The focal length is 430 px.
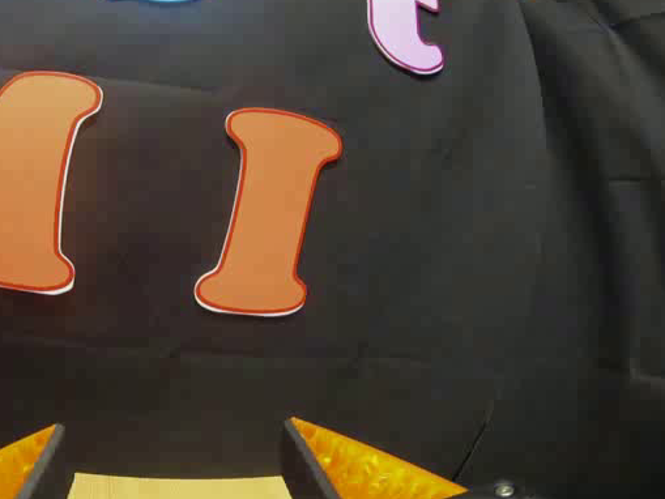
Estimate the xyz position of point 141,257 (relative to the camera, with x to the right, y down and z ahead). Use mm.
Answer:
(-229, 12, 470)

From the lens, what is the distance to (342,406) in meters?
0.68

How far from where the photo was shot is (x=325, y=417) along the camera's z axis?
0.67 m

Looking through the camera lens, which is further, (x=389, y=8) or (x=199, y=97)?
(x=389, y=8)

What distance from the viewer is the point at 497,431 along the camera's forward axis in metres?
0.79

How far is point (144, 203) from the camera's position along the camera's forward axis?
457 mm

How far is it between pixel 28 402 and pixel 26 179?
0.37 m

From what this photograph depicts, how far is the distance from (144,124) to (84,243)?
18.0 centimetres

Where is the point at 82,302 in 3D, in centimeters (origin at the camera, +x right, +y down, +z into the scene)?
(-30.3, 7.7, 44.7)

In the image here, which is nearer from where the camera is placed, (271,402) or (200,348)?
(200,348)

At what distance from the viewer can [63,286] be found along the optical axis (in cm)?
43.0

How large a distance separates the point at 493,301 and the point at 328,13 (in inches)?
23.95

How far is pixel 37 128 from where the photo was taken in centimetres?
37.5

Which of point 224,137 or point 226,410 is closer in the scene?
point 224,137

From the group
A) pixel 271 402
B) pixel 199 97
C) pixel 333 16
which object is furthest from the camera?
pixel 271 402

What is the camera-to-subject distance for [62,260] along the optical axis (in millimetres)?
421

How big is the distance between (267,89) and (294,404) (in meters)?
0.53

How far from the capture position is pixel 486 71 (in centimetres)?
68.1

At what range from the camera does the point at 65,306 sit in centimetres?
43.8

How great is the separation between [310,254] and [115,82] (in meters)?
0.35

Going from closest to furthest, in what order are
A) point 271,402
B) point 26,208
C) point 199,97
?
point 26,208
point 199,97
point 271,402

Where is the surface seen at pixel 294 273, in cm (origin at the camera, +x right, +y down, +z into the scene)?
(-5.1, 3.7, 57.1)

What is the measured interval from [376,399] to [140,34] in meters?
0.73
